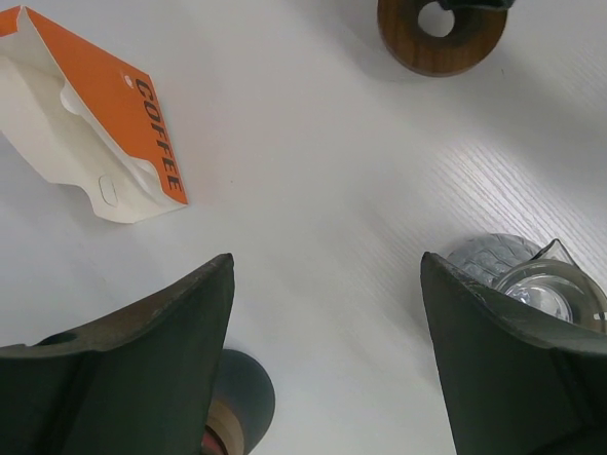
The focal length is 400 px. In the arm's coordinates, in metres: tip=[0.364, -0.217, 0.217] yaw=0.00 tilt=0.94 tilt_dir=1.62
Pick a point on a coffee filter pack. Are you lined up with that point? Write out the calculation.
Coffee filter pack: pixel (104, 130)
Where the gripper would land, going straight down: (344, 249)
Offset right in the picture: about -0.159 m
Offset up in the picture: about 0.083 m
Picture right, in the arm's axes = (cos(yaw), sin(yaw)) = (cos(0.00), sin(0.00)) = (1.000, 0.000)
Picture up, in the arm's axes = (-sin(yaw), cos(yaw)) = (0.000, 1.000)
Move = offset right * picture right + offset up * picture up = -0.159 * (1.000, 0.000) + 0.083 * (0.000, 1.000) = (-0.159, 0.083) m
Target = tip + move = (0.364, -0.217) + (-0.159, 0.083) = (0.205, -0.134) m
Distance to move = sqrt((-0.159)^2 + 0.083^2) = 0.179 m
Lined up (within 0.02 m)? 0.179 >= 0.02, so no
